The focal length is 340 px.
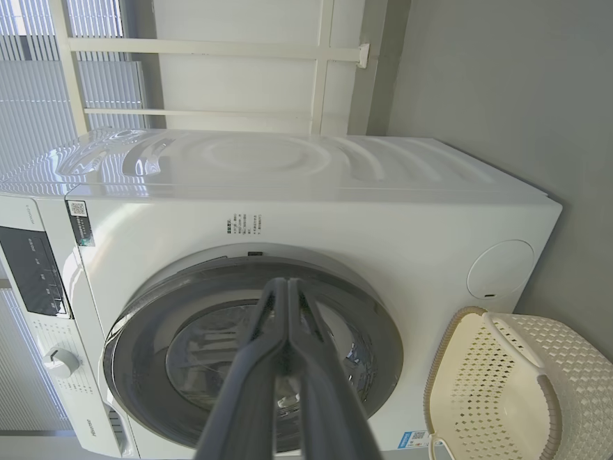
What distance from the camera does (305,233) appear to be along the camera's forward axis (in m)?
0.430

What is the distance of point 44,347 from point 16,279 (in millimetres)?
118

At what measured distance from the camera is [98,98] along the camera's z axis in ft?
3.108

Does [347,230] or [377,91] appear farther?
[377,91]

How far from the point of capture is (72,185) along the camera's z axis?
0.392 metres

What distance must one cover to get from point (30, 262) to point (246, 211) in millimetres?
284

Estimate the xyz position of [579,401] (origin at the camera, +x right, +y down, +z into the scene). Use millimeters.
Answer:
(272, 172, 357)

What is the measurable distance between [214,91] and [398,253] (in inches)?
33.77

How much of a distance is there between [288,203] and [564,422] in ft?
1.184

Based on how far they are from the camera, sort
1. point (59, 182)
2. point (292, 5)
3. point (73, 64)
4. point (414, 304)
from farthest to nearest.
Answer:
point (292, 5)
point (73, 64)
point (414, 304)
point (59, 182)

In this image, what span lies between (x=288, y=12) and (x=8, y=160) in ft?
3.063

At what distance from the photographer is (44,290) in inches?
16.71

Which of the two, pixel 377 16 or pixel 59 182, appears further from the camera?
pixel 377 16

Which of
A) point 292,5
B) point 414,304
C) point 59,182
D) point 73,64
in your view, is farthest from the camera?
point 292,5

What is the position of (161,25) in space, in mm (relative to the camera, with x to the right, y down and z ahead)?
(-420, -596, 966)

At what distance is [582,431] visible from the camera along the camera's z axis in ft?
1.199

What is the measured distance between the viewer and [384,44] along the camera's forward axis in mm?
1047

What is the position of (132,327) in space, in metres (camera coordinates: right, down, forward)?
(-0.223, 0.125, 0.423)

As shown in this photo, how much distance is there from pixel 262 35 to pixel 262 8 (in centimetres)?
7.0

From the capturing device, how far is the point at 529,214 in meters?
0.465

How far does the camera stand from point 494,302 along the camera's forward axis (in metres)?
0.523

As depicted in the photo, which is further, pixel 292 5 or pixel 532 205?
pixel 292 5

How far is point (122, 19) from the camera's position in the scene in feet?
2.991
